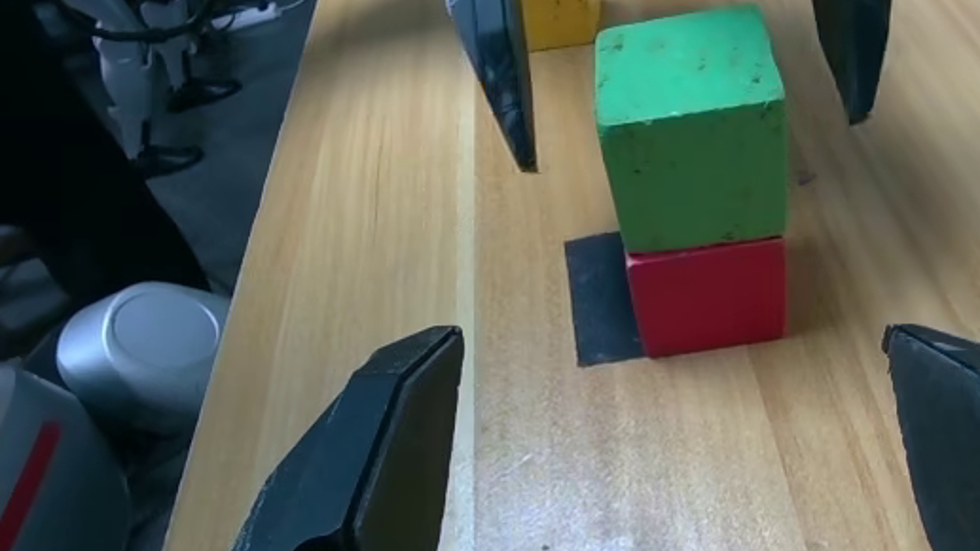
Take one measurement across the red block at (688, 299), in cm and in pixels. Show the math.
Real size ≈ 3.7 cm
Edges: (633, 306), (785, 289)
Size in pixels = √((785 - 633)² + (306 - 289)²) = 153 px
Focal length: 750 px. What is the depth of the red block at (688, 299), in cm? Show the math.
Distance from the camera = focal length · real size / size in pixels = 750 · 3.7 / 153 = 18.1 cm
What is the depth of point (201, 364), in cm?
44.2
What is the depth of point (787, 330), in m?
0.198
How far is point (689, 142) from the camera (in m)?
0.148
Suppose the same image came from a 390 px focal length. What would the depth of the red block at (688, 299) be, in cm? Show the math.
Distance from the camera = focal length · real size / size in pixels = 390 · 3.7 / 153 = 9.4 cm
